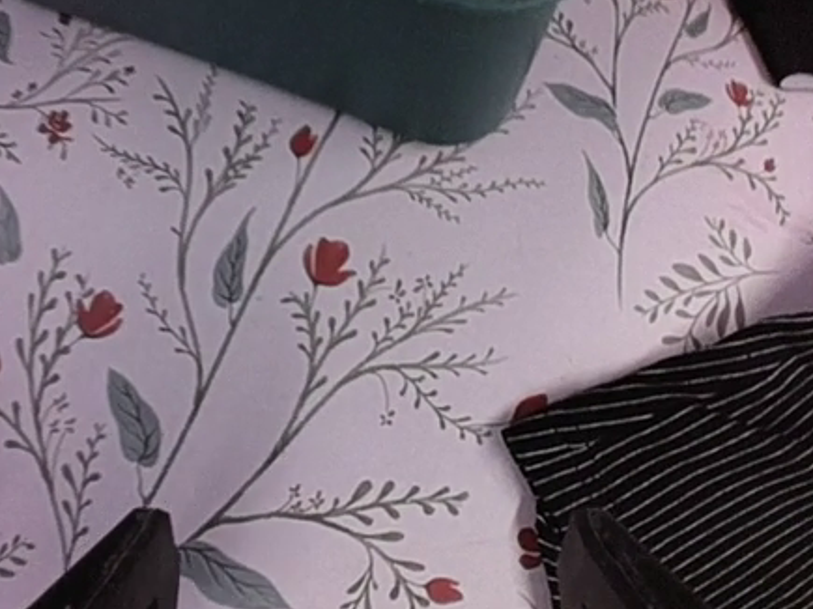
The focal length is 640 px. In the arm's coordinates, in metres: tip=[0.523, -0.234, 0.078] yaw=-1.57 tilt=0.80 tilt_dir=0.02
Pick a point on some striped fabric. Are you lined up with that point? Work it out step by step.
Striped fabric: pixel (787, 464)
Going straight down, the gripper lands at: (377, 506)
Error right in the image ≈ 0.123 m
Error up in the image ≈ 0.002 m
Image right, in the arm's axes = (cos(yaw), sin(yaw)) = (cos(-1.57), sin(-1.57)) = (0.001, -1.000)
Image up, in the arm's axes = (-sin(yaw), cos(yaw)) = (1.000, 0.001)
Move = error right · image right + error up · image up = 0.123 · (0.001, -1.000) + 0.002 · (1.000, 0.001) = (0.002, -0.123) m
Goal = tip + move = (0.523, -0.234) + (0.002, -0.123) = (0.525, -0.357) m
Length of the move = √(0.002² + (-0.123)²) = 0.123 m
Lined up (within 0.02 m)? 0.123 ≥ 0.02, so no
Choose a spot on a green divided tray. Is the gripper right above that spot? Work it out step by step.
Green divided tray: pixel (329, 15)
Going straight down, the gripper lands at: (377, 506)
Error right in the image ≈ -0.010 m
Error up in the image ≈ 0.114 m
Image right, in the arm's axes = (cos(yaw), sin(yaw)) = (cos(-1.57), sin(-1.57)) = (0.001, -1.000)
Image up, in the arm's axes = (-sin(yaw), cos(yaw)) = (1.000, 0.001)
Move = error right · image right + error up · image up = -0.010 · (0.001, -1.000) + 0.114 · (1.000, 0.001) = (0.114, 0.010) m
Goal = tip + move = (0.523, -0.234) + (0.114, 0.010) = (0.637, -0.224) m
Length of the move = √(0.114² + 0.010²) = 0.114 m
Lined up (within 0.02 m)? 0.114 ≥ 0.02, so no
